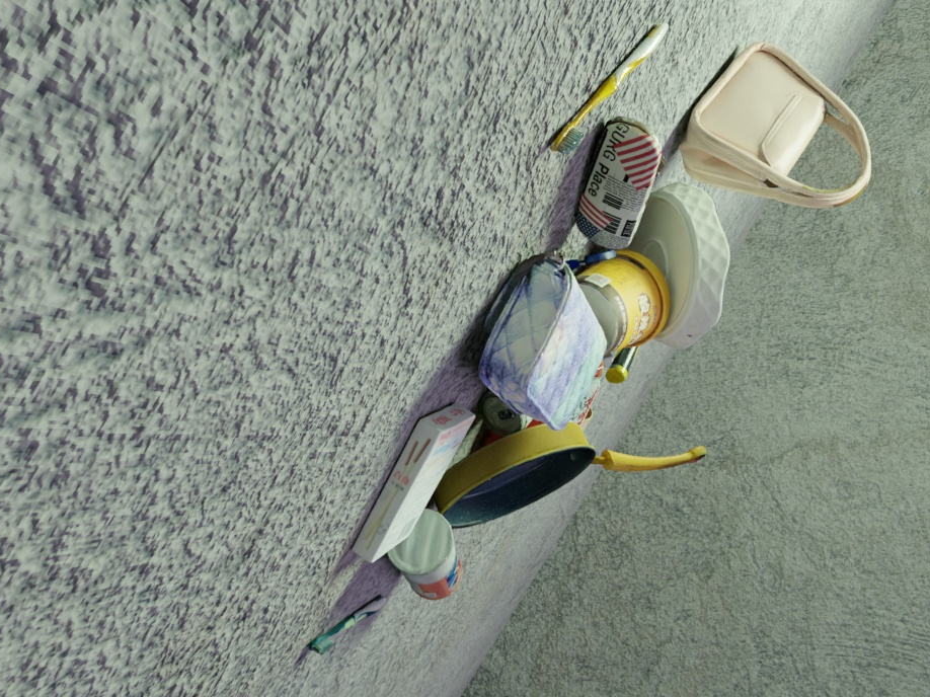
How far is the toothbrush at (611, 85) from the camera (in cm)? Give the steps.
Edges: (664, 22), (556, 152)
True size across the line of sight ≈ 14.3 cm
Size in the image = √((664 - 556)² + (152 - 22)²) = 169 px
Focal length ≈ 930 px
Depth = focal length × true size / size in the image = 930 × 14.3 / 169 = 78.7 cm
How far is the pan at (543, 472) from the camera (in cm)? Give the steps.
Edges: (448, 522), (705, 448)
True size across the line of sight ≈ 32.0 cm
Size in the image = √((705 - 448)² + (522 - 448)²) = 267 px
Depth = focal length × true size / size in the image = 930 × 32.0 / 267 = 111.5 cm
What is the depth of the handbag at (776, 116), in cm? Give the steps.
Edges: (715, 79), (856, 197)
True size across the line of sight ≈ 23.6 cm
Size in the image = √((856 - 715)² + (197 - 79)²) = 184 px
Depth = focal length × true size / size in the image = 930 × 23.6 / 184 = 119.3 cm
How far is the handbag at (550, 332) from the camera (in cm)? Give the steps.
Edges: (573, 272), (514, 412)
True size across the line of sight ≈ 15.1 cm
Size in the image = √((573 - 514)² + (412 - 272)²) = 152 px
Depth = focal length × true size / size in the image = 930 × 15.1 / 152 = 92.4 cm
